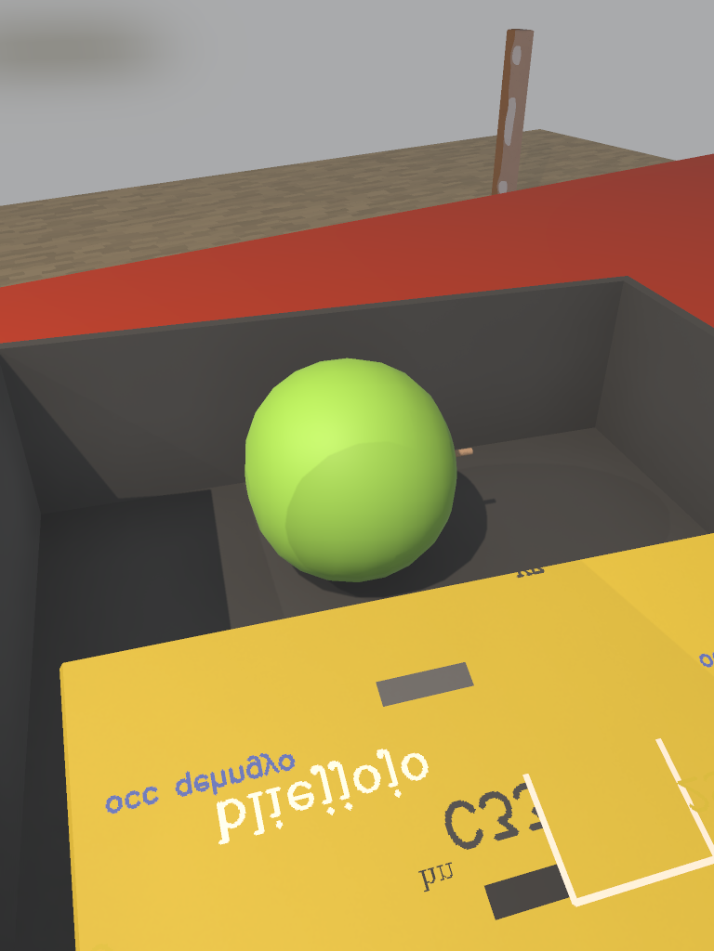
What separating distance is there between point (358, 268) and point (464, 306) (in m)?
0.26

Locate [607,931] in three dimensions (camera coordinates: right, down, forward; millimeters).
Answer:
(46, 83, 145)

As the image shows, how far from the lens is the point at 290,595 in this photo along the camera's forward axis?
280 millimetres

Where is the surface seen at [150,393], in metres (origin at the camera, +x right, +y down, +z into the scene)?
(-0.079, -0.031, 0.304)

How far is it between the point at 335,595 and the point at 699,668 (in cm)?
13.2

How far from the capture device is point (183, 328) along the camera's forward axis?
29.5 centimetres

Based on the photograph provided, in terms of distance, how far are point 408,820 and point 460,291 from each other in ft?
1.41

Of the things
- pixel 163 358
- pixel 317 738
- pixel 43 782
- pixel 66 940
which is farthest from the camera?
pixel 163 358

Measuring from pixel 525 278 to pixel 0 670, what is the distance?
446 millimetres

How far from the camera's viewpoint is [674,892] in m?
0.15

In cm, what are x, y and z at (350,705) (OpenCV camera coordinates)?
(-0.1, 4.8, 16.6)

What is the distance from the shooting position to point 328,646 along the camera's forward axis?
0.17 metres

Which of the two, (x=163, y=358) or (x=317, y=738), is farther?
(x=163, y=358)

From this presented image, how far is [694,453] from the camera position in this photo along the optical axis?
0.31 m

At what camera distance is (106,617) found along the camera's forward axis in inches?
10.66

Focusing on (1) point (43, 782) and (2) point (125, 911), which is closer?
(2) point (125, 911)

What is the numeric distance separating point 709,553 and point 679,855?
0.07 m

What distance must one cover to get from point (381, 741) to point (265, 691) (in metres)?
0.03

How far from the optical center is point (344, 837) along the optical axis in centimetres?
15.0

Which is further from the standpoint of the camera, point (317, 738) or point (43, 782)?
point (43, 782)

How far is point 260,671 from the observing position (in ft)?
0.55

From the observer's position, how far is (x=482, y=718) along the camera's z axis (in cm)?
16.7

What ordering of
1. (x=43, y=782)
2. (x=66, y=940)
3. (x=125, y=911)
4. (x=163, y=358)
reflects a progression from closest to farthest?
(x=125, y=911) → (x=66, y=940) → (x=43, y=782) → (x=163, y=358)
